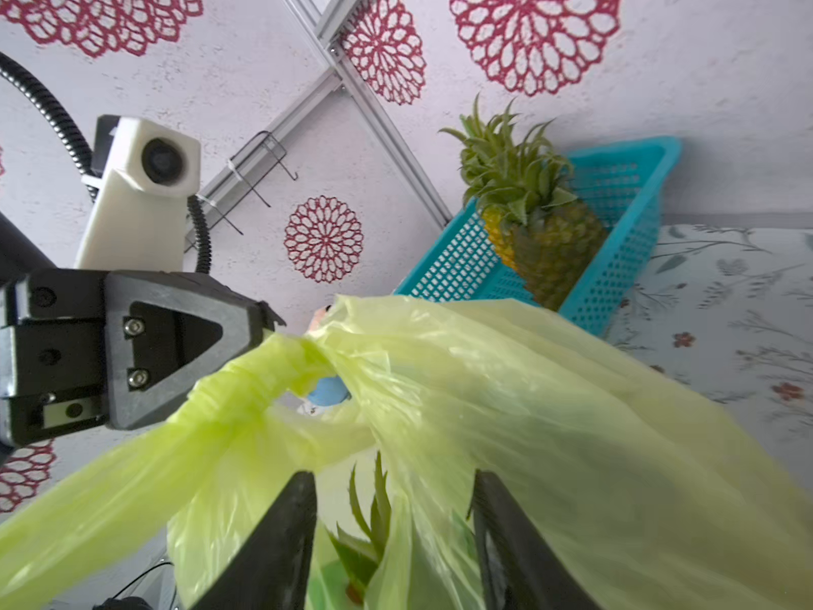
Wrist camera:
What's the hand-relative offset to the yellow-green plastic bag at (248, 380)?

4.9cm to the left, 1.4cm up and 2.7cm forward

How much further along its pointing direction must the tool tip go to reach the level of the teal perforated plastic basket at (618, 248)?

22.5cm

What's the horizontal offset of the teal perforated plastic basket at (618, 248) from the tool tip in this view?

19.4cm to the right

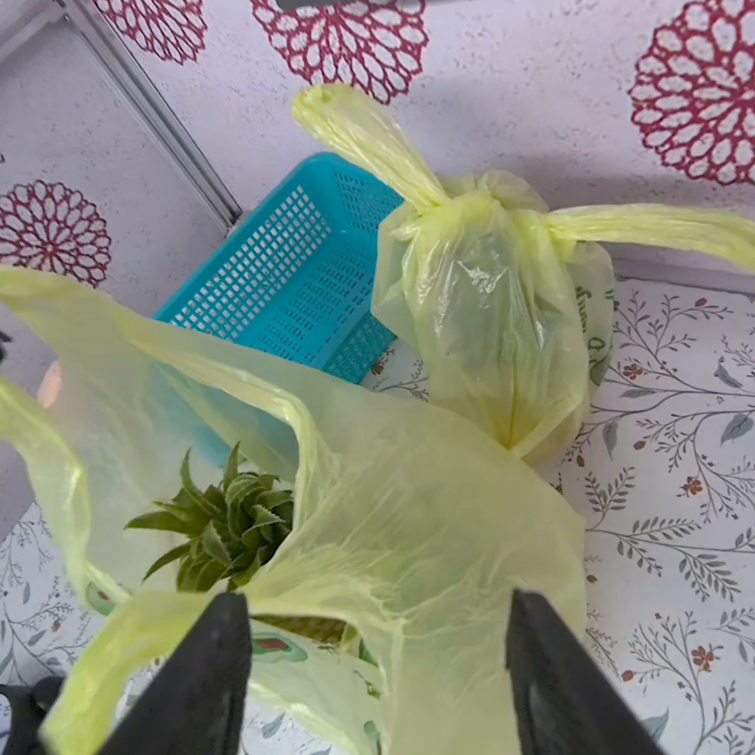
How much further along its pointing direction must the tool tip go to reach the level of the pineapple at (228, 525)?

18.2cm

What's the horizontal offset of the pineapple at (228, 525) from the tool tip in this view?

9.8cm to the left

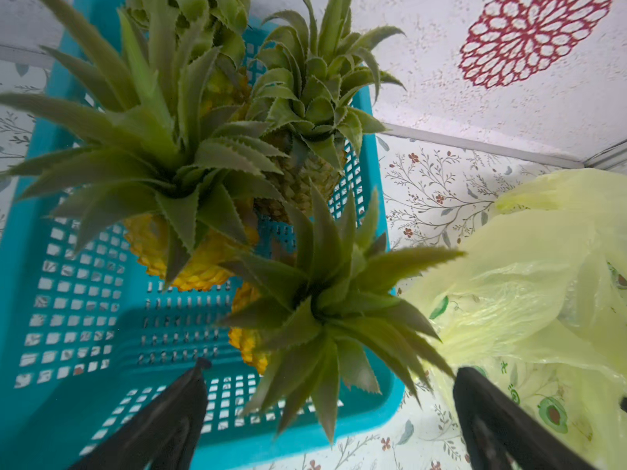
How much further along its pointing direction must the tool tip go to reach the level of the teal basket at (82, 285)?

9.9cm

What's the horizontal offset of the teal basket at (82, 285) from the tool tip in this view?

19.4cm to the left

